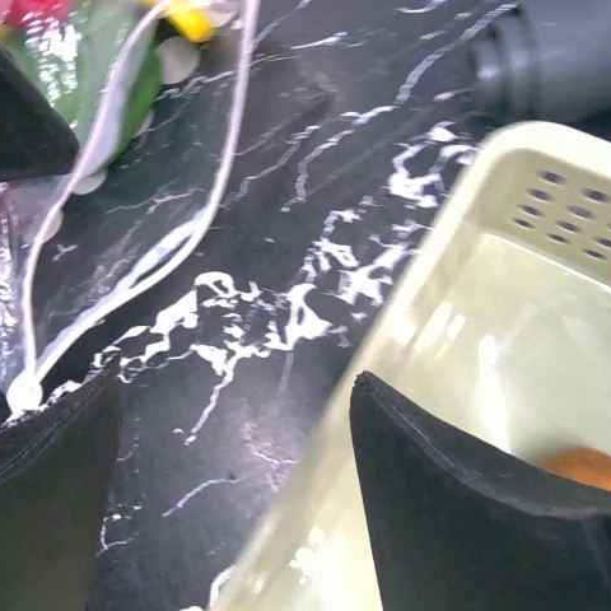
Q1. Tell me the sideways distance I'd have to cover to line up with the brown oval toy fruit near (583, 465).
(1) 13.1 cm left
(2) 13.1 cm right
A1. (2) 13.1 cm right

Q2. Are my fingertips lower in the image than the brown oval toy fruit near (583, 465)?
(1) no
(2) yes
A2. (1) no

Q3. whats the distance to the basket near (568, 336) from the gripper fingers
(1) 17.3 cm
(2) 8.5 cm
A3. (1) 17.3 cm

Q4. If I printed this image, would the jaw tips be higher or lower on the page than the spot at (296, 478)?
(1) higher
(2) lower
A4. (1) higher

